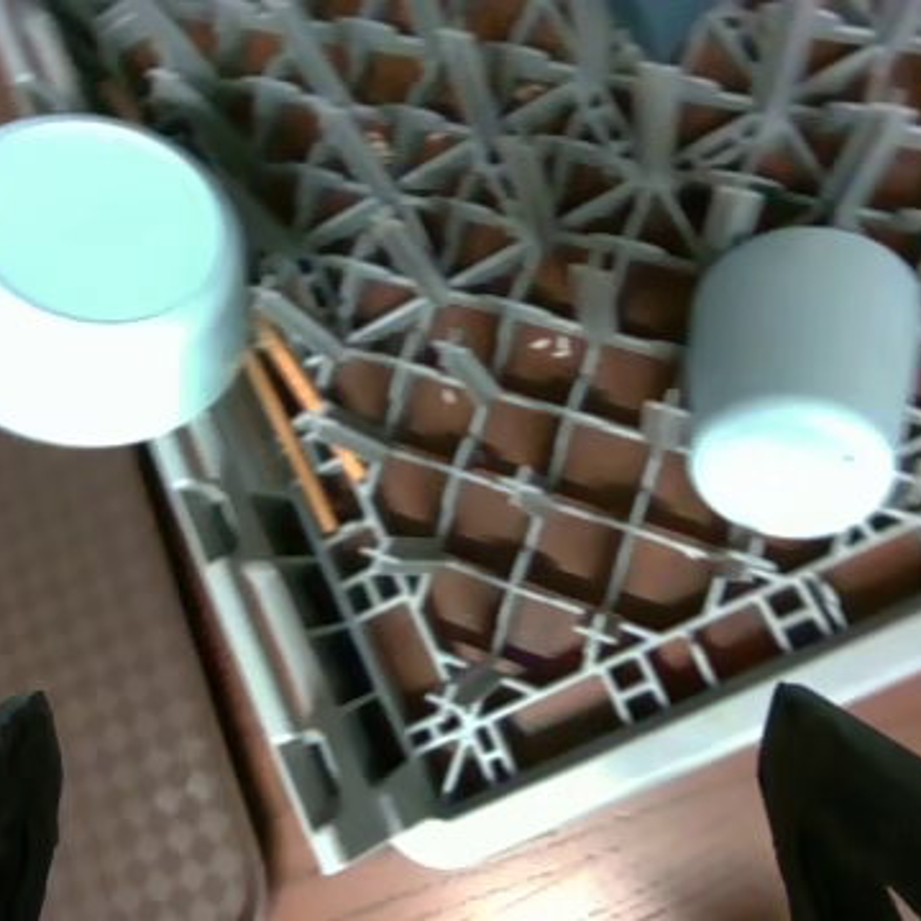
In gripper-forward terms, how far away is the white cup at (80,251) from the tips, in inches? I'd say 7.6 inches.
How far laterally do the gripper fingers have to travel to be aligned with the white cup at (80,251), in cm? 10.8 centimetres left, approximately.
